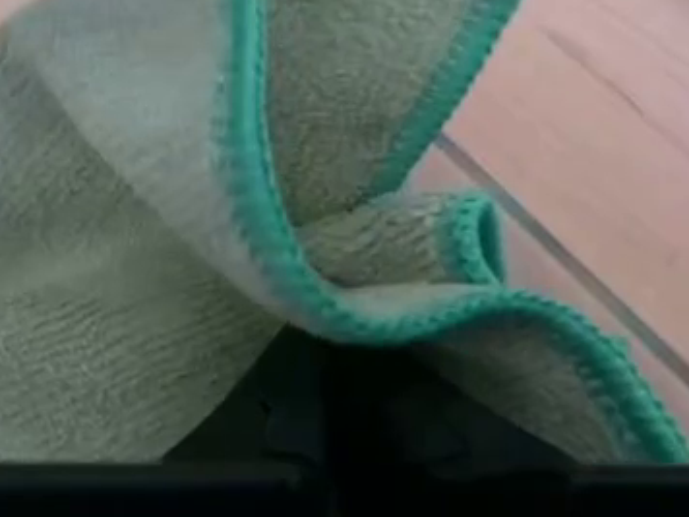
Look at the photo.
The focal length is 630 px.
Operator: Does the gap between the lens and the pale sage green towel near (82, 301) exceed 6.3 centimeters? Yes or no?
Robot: yes
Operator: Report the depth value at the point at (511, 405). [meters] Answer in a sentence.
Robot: Looking through the camera, the point at (511, 405) is about 0.097 meters away.
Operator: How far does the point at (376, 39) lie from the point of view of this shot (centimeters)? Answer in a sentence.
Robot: The distance between the lens and the point at (376, 39) is 10.2 centimeters.
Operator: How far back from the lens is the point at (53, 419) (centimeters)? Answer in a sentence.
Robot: The estimated depth of the point at (53, 419) from the camera is 11.5 centimeters.
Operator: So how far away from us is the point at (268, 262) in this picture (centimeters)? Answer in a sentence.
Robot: Along the camera's viewing axis, the point at (268, 262) is 8.7 centimeters out.
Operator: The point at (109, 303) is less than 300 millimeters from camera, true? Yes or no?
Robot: yes
